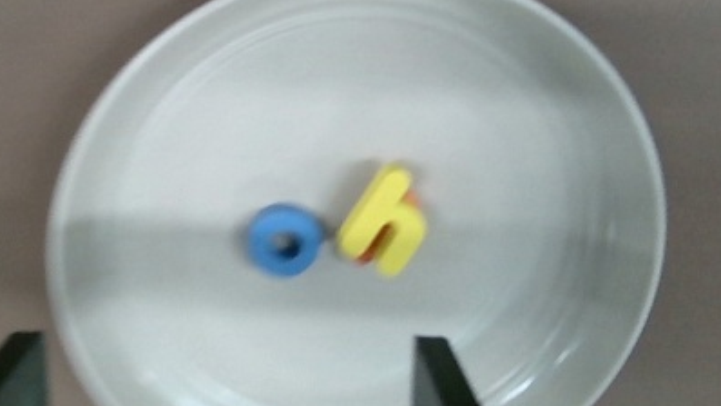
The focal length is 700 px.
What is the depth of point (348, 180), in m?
0.243
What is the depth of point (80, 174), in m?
0.221
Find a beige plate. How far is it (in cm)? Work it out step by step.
Pixel: (493, 102)
Opposite edges: (73, 366), (635, 100)
Size in pixels = √((635 − 73)² + (366 − 100)²) = 622 px
Actual size ≈ 20.1 cm
Distance from the camera = focal length × actual size / size in pixels = 700 × 20.1 / 622 = 22.6 cm
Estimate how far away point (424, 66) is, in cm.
23.0
